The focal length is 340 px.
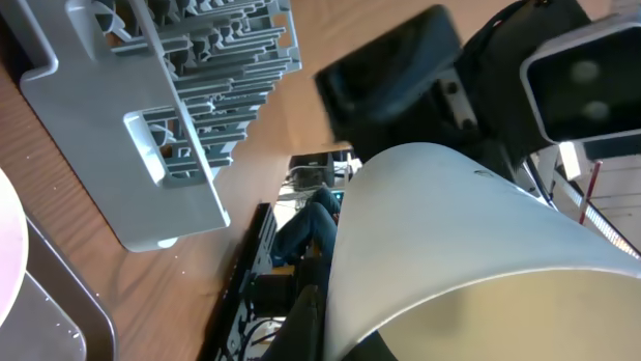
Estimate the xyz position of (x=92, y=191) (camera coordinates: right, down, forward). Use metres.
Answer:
(-0.179, 0.009, 0.264)

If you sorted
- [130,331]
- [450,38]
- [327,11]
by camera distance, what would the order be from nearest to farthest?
[450,38] → [130,331] → [327,11]

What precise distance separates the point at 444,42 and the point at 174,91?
0.173 metres

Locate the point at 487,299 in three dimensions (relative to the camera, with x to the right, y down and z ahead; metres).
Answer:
(0.062, 0.044, 0.124)

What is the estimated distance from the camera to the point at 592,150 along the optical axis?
14.6cm

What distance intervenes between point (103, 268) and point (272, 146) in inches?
21.39

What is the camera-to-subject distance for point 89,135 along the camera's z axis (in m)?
0.237

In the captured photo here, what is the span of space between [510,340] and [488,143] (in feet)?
0.310

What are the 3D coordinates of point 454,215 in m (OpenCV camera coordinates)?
(0.031, 0.008, 0.079)

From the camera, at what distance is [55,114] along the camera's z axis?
0.229 metres

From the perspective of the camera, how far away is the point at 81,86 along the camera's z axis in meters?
0.219

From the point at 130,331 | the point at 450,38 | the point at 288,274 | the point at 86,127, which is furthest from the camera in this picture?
the point at 288,274

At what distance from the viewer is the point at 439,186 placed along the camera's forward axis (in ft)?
0.310

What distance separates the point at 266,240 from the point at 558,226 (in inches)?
22.70

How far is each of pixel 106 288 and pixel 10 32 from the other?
194mm

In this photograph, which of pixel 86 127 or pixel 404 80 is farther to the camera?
pixel 86 127

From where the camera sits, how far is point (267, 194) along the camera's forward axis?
72.2 cm

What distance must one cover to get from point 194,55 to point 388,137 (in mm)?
341

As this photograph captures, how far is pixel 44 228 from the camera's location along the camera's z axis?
0.700ft

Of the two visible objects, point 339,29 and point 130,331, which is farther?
point 339,29

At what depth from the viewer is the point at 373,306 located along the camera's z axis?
65mm

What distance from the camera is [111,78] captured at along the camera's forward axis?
0.216 m

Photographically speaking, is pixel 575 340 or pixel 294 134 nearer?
pixel 575 340
